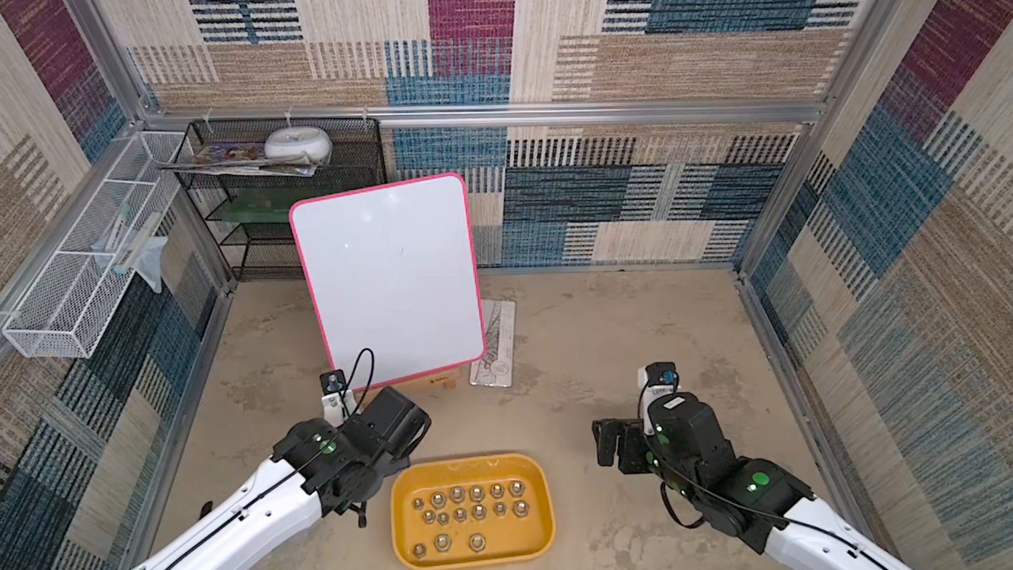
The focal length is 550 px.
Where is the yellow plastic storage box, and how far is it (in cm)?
(478, 510), 87.8 cm
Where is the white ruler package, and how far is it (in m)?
(494, 368), 1.056 m
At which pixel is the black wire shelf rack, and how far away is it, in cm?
(245, 176), 81.6 cm
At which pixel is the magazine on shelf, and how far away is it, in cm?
(216, 160), 92.5 cm
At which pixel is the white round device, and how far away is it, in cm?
(307, 144), 90.1 cm
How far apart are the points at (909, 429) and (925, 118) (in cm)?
45.3
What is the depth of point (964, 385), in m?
0.727
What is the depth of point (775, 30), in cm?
87.5
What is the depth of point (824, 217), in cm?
100.1
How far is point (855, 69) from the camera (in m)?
0.888
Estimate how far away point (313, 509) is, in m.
0.503
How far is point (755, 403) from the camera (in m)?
1.021
